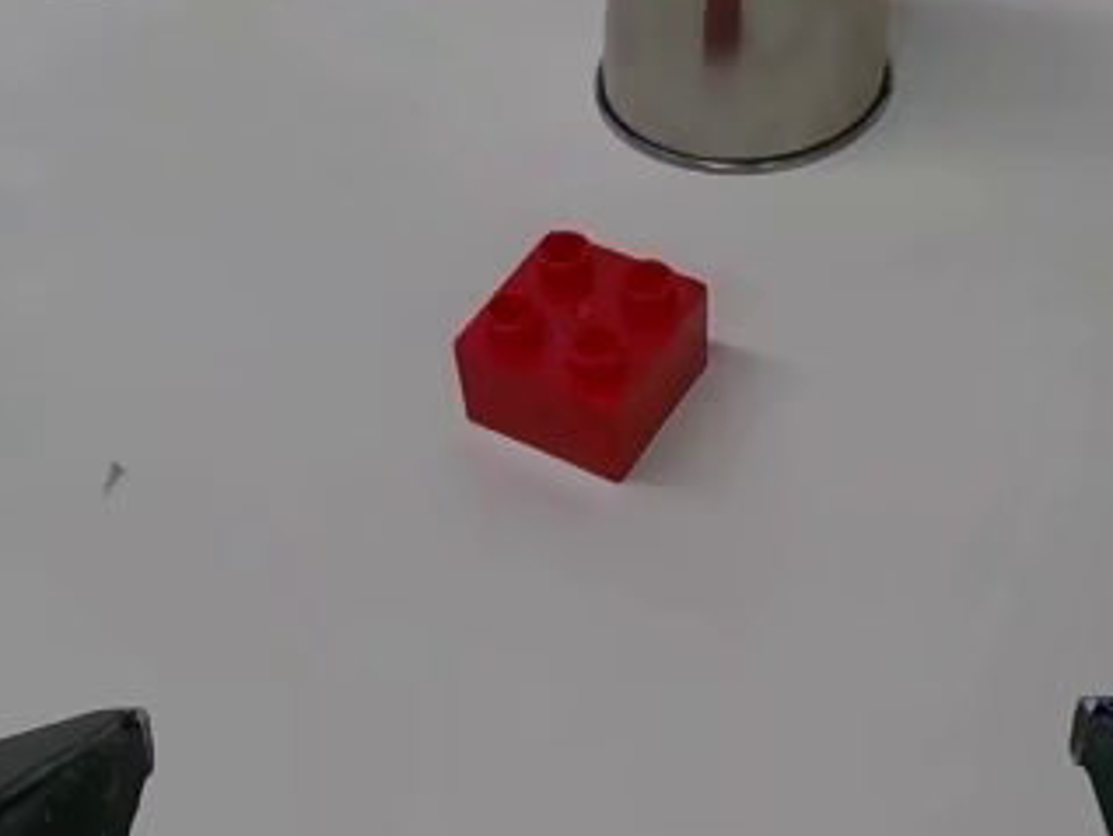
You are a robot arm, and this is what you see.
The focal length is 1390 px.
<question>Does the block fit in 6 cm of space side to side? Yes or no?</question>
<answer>yes</answer>
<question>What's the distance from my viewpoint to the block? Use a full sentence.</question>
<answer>The block is at a depth of 21.8 cm.</answer>
